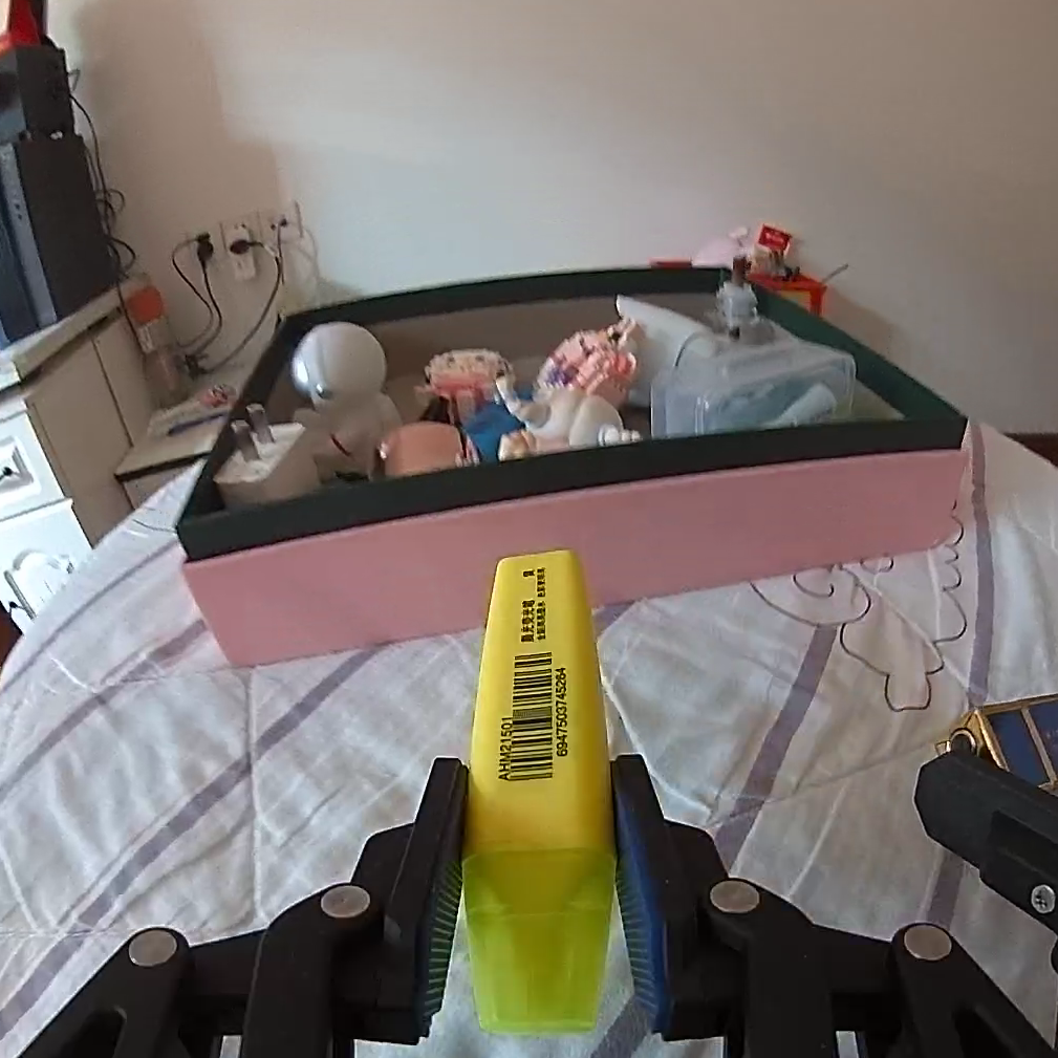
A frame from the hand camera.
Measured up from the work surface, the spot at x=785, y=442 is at 5.2 centimeters.
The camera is 14.5 centimeters above the work surface.
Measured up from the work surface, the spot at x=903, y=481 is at 3.4 centimeters.
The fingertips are 3.2 centimeters off the work surface.
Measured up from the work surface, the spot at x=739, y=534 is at 2.0 centimeters.
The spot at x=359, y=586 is 2.3 centimeters above the work surface.
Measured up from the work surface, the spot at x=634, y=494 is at 4.1 centimeters.
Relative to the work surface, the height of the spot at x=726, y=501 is 3.4 centimeters.
